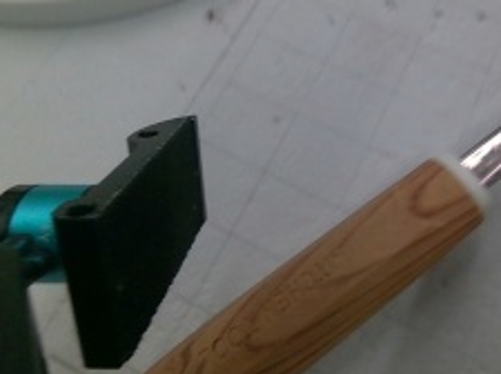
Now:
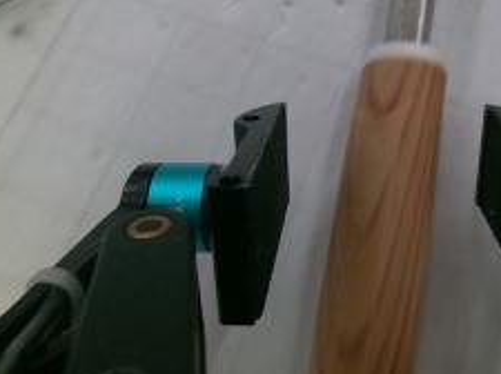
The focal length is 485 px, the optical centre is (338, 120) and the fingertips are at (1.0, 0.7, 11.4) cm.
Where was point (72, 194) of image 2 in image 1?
[255, 152]
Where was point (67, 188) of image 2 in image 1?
[251, 146]
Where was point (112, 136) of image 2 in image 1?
[289, 108]
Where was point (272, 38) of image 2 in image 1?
[425, 42]
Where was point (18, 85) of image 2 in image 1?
[211, 59]
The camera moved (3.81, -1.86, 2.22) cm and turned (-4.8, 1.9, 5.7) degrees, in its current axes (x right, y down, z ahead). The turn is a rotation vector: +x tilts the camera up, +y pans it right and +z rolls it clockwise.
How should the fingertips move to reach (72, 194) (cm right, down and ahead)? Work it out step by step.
In image 1: (255, 152)
Lens distortion: small
Without the rotation = (255, 152) rotated by (4.8, -1.9, -5.7) degrees = (240, 120)
Shift in x = 240 - 72 = 168 px
Pixels from centre = 240 - 338 = -98 px
Depth = (focal length · move right - pixels from centre · move ahead) / shift = (485 · 3.81 - (-98) · 2.22) / 168 = (1847.85 - (-217.56)) / 168 = 2065.41 / 168 = 12.3 cm
Right of the camera = (x - centre x) · depth / focal length = (72 - 338) · 12.3 / 485 = -6.7 cm
Down from the camera = (y - centre y) · depth / focal length = (194 - 120) · 12.3 / 485 = 1.9 cm
From the fingertips = (right, down, depth) - fingertips = (-6.7, 1.9, 12.3) - (1.0, 0.7, 11.4) = (-7.7, 1.2, 0.9) cm
Between the fingers? no
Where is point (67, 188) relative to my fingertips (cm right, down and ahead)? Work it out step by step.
In image 1: (251, 146)
Lens distortion: small
Without the rotation = (251, 146) rotated by (4.8, -1.9, -5.7) degrees = (235, 115)
Shift in x = 235 - 67 = 168 px
Pixels from centre = 235 - 338 = -103 px
Depth = (focal length · move right - pixels from centre · move ahead) / shift = (485 · 3.81 - (-103) · 2.22) / 168 = (1847.85 - (-228.66)) / 168 = 2076.51 / 168 = 12.4 cm
Right of the camera = (x - centre x) · depth / focal length = (67 - 338) · 12.4 / 485 = -6.9 cm
Down from the camera = (y - centre y) · depth / focal length = (188 - 120) · 12.4 / 485 = 1.7 cm
From the fingertips = (right, down, depth) - fingertips = (-6.9, 1.7, 12.4) - (1.0, 0.7, 11.4) = (-7.9, 1.0, 1.0) cm
Between the fingers? no
